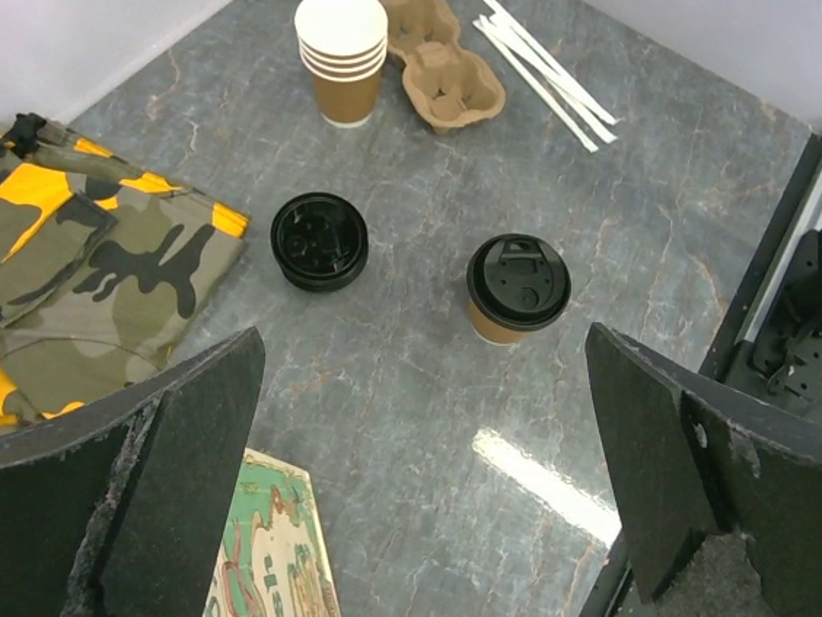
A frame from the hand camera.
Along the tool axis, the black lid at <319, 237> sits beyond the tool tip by 29.3 cm.
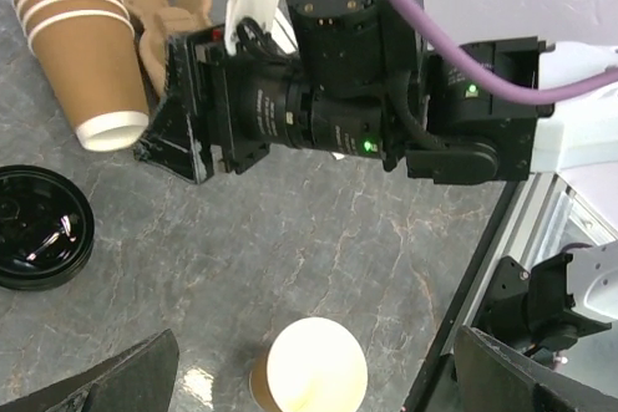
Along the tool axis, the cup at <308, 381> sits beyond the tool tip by 14.7 cm.
